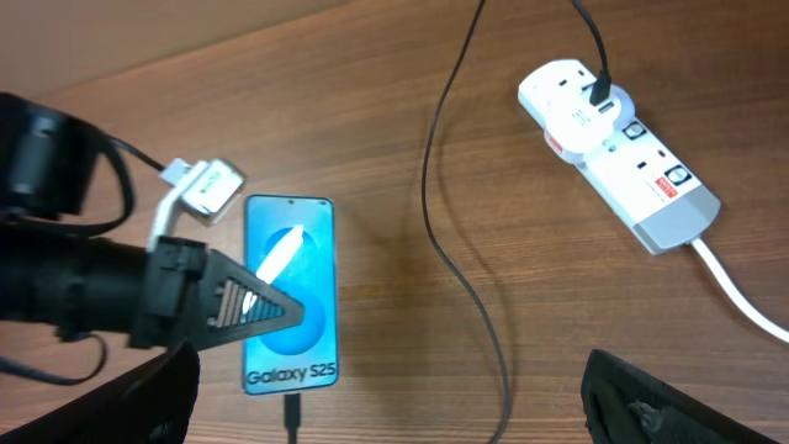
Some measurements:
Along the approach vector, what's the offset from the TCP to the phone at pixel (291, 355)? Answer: Approx. 14.4 centimetres
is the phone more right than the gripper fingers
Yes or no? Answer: No
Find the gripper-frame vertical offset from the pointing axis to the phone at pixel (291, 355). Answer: 13.2 centimetres down
